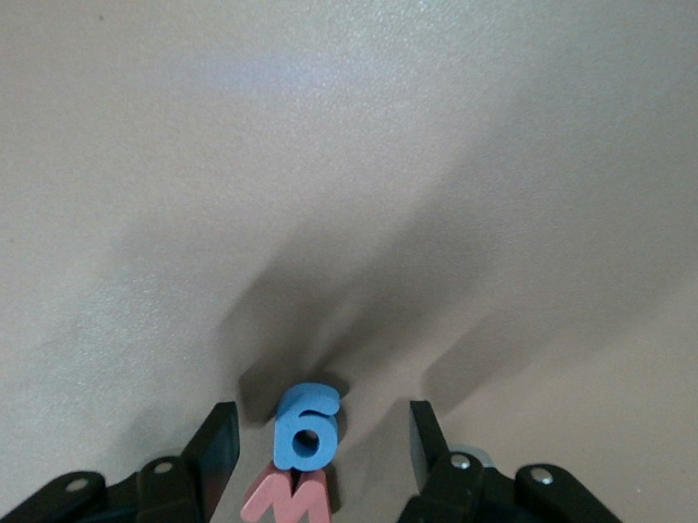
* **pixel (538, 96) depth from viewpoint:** 0.141 m
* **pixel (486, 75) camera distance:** 0.139 m
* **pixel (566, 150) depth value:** 0.146 m
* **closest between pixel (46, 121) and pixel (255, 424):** Pixel (46, 121)
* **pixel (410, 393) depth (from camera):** 0.162 m
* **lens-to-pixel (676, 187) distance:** 0.150 m
